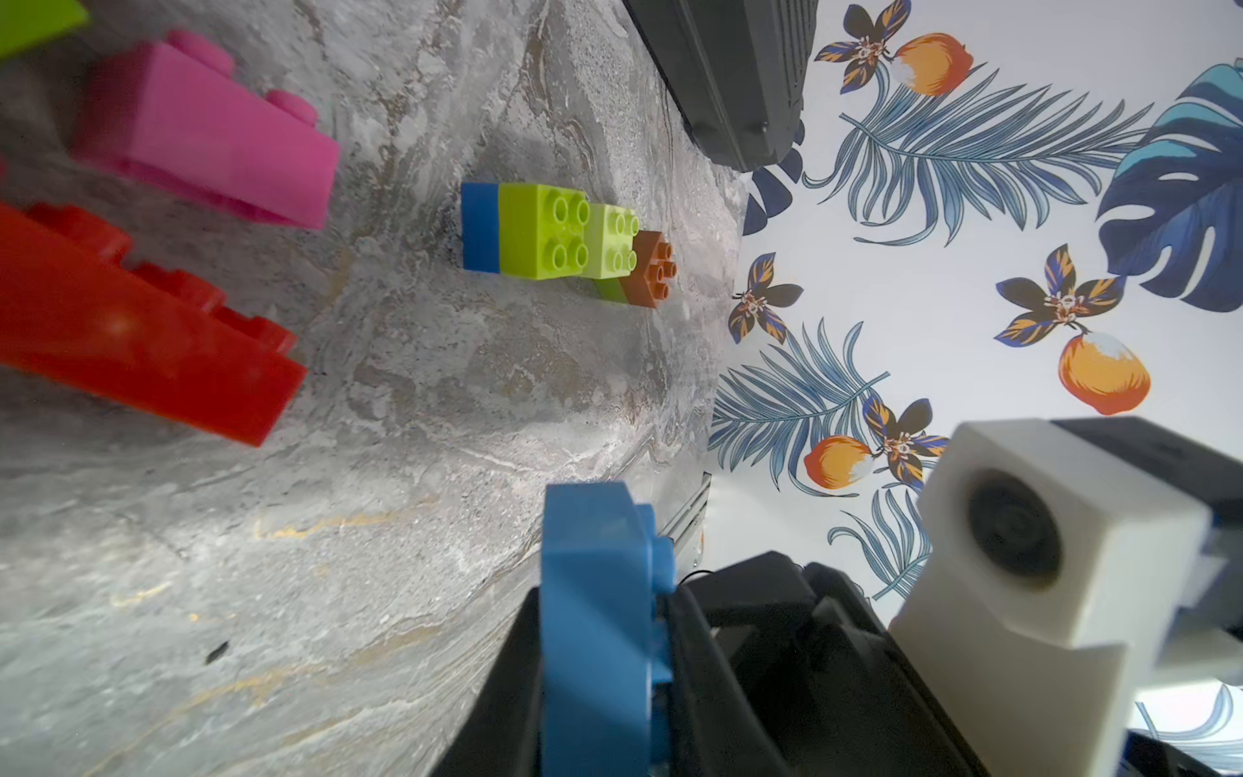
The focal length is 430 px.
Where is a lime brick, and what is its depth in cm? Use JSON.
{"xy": [546, 214], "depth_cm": 15.9}
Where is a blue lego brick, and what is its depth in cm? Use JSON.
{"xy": [481, 195], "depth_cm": 16.5}
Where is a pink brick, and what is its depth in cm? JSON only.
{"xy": [175, 127], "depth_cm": 7.5}
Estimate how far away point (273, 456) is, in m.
0.127
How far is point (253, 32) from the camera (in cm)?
10.6
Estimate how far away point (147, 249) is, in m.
0.096
